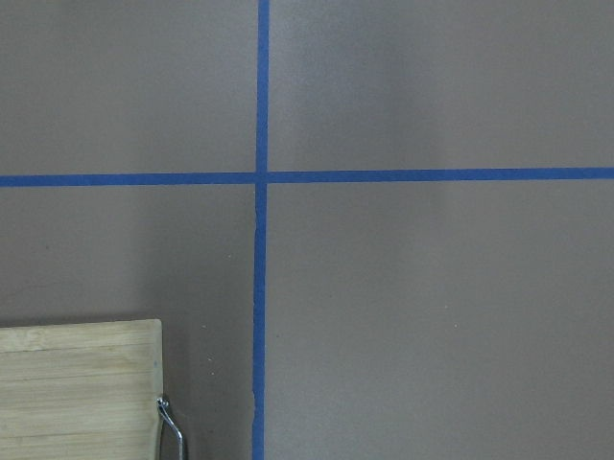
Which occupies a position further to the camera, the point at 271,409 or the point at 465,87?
the point at 465,87

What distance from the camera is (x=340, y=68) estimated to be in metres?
0.40

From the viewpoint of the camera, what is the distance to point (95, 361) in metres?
0.35

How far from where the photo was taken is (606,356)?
0.38 metres

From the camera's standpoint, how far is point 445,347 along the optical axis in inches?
14.81

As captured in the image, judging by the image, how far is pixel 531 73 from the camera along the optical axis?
0.40 meters

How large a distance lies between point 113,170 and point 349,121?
0.21m

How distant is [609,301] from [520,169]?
5.40 inches

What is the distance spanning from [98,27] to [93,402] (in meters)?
0.33

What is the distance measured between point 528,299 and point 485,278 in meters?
0.04

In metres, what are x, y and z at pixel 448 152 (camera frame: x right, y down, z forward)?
(0.125, -0.067, 0.391)

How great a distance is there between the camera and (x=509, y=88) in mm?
397

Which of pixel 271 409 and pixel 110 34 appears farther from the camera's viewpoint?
pixel 110 34

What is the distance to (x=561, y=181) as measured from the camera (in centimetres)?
39.0

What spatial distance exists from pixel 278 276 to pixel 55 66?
0.898 ft

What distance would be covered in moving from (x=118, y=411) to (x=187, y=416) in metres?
0.05

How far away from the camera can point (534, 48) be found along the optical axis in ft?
1.31

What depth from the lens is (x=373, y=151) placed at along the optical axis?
39.0 cm

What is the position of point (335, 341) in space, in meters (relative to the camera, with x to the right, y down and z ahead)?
(0.024, 0.096, 0.375)

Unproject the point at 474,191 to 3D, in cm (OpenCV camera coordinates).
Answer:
(14.7, -3.3, 38.8)
